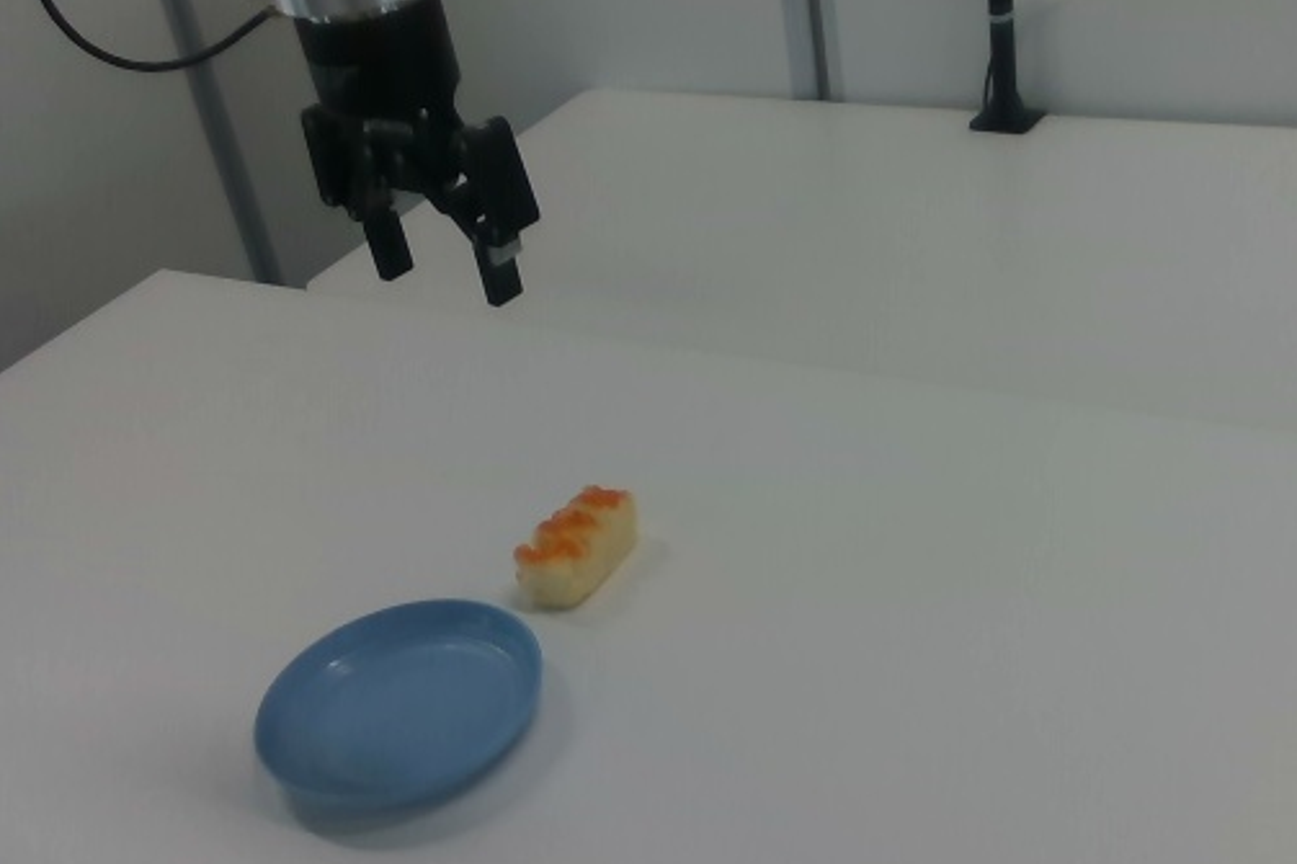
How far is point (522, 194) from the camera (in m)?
0.825
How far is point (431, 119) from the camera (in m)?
0.813
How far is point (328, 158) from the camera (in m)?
0.880
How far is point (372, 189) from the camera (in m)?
0.869
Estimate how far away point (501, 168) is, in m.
0.812
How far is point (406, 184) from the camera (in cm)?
85.0
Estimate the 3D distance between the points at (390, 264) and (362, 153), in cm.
8.4
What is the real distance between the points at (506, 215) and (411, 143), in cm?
6.7
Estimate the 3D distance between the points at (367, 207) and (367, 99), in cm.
9.7
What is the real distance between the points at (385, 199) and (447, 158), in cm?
9.4
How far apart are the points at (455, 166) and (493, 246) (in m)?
0.048
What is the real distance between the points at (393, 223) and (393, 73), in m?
0.131
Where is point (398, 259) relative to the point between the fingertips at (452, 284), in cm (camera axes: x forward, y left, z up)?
2.1, 3.6, 1.7
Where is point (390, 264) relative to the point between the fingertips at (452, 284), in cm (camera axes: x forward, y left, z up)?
1.7, 4.0, 1.4
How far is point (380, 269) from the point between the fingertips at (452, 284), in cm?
4.9
